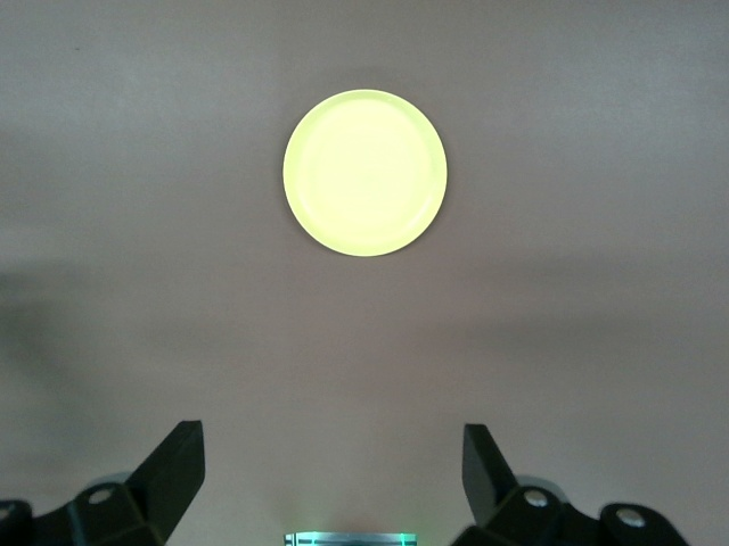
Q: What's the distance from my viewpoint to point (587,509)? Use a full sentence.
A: The distance from the camera to point (587,509) comes out to 62.1 cm.
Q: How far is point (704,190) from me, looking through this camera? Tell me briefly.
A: Measured from the camera, point (704,190) is 51.6 cm away.
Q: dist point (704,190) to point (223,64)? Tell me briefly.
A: Point (704,190) and point (223,64) sit about 57.5 cm from each other.
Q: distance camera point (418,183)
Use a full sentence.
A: The estimated depth of point (418,183) from the camera is 51.3 cm.
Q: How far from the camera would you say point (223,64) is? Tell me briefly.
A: Point (223,64) appears at a camera distance of 48.8 cm.
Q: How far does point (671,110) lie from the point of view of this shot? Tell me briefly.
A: The scene depth at point (671,110) is 49.5 cm.
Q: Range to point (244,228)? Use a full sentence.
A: From where the picture was taken, point (244,228) is about 53.2 cm away.
